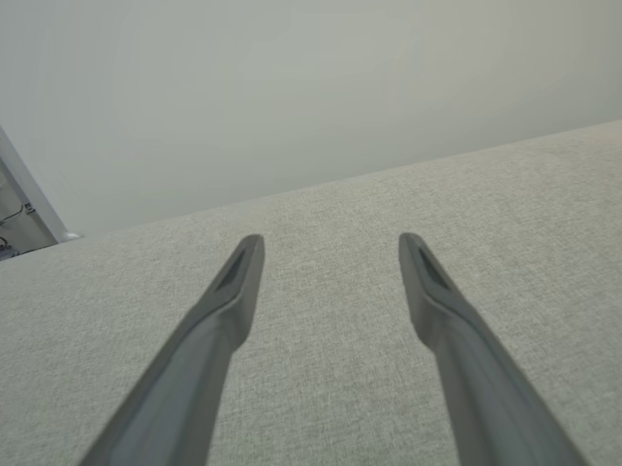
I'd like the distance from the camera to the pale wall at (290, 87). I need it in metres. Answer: 0.515 metres
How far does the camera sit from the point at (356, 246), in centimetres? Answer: 24.7 centimetres
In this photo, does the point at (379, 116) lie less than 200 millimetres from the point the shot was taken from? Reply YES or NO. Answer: NO
